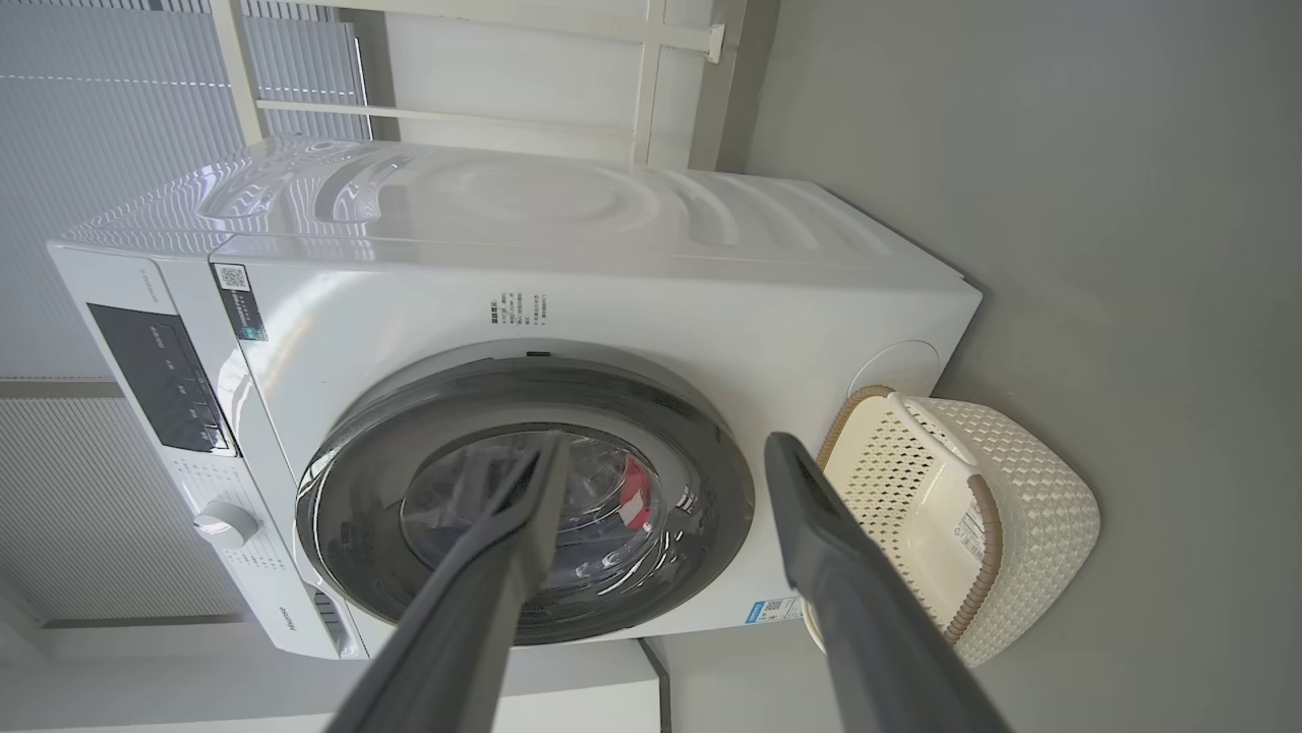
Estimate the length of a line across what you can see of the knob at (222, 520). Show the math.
Real size ≈ 5.5 cm
Edges: (206, 504), (244, 543)
Size in pixels = √((244 - 206)² + (543 - 504)²) = 54 px
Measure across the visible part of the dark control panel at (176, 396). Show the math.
Real size ≈ 14.5 cm
Edges: (133, 310), (204, 452)
Size in pixels = √((204 - 133)² + (452 - 310)²) = 159 px
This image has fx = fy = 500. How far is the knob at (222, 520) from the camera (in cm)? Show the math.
Distance from the camera = focal length × real size / size in pixels = 500 × 5.5 / 54 = 50.9 cm
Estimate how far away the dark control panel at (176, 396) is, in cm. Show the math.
Distance from the camera = focal length × real size / size in pixels = 500 × 14.5 / 159 = 45.6 cm
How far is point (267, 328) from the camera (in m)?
0.415
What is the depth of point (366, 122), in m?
1.201
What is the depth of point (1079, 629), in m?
0.436
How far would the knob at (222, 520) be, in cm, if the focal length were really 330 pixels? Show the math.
Distance from the camera = focal length × real size / size in pixels = 330 × 5.5 / 54 = 33.6 cm
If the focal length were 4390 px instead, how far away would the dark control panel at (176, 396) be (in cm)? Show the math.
Distance from the camera = focal length × real size / size in pixels = 4390 × 14.5 / 159 = 400.3 cm
